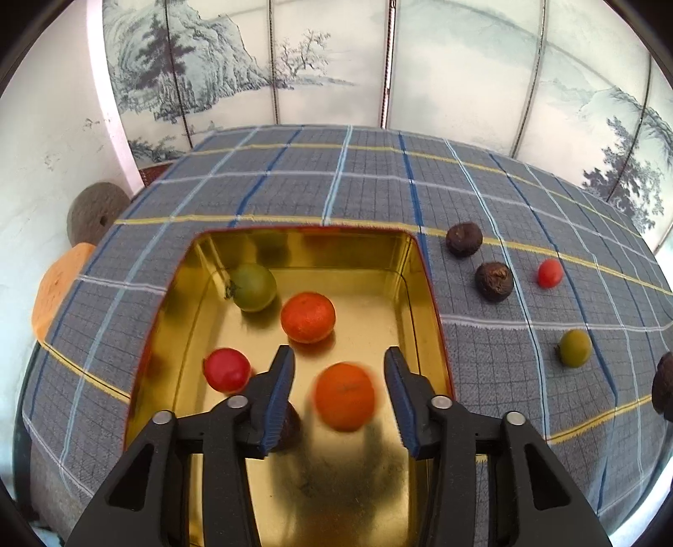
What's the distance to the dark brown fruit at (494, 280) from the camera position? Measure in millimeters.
196 millimeters

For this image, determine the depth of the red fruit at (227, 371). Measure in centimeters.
14.2 centimeters

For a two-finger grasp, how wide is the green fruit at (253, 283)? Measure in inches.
1.3 inches

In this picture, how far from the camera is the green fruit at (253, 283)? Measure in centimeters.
17.8 centimeters

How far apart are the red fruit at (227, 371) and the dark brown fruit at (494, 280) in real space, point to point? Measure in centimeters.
21.9 centimeters

